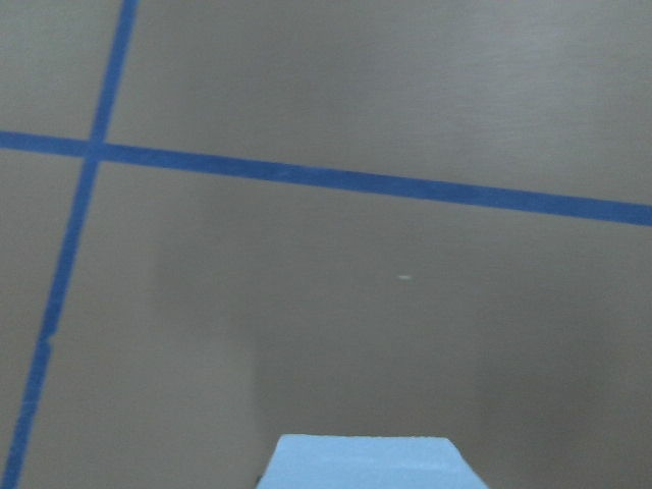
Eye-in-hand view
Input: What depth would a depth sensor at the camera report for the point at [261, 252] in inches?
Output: Looks like 9.5 in.
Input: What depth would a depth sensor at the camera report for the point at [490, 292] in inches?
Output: Looks like 8.9 in.
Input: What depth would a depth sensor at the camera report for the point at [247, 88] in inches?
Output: Looks like 10.0 in.
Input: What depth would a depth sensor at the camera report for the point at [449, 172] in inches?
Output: Looks like 9.2 in.
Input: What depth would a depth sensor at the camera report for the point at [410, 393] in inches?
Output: Looks like 8.8 in.
